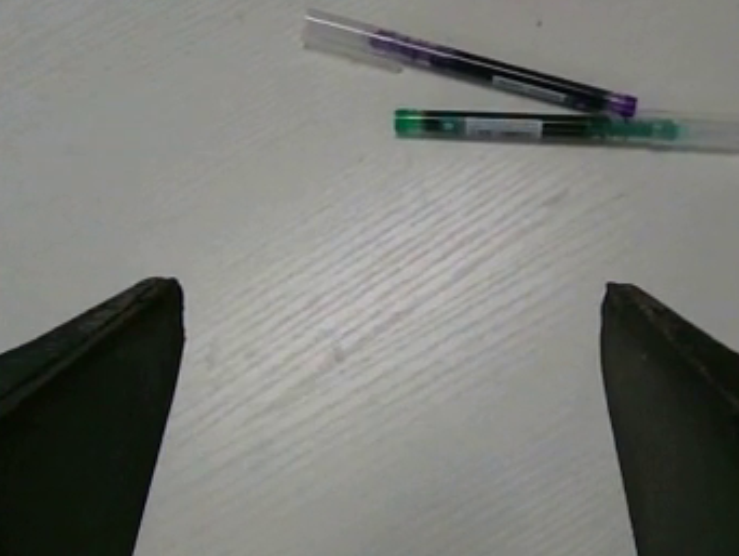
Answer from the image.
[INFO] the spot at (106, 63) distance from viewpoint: 36.0 centimeters
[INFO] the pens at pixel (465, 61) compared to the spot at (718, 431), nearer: The spot at (718, 431)
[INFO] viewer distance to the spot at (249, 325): 32.8 centimeters
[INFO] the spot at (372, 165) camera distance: 33.9 centimeters
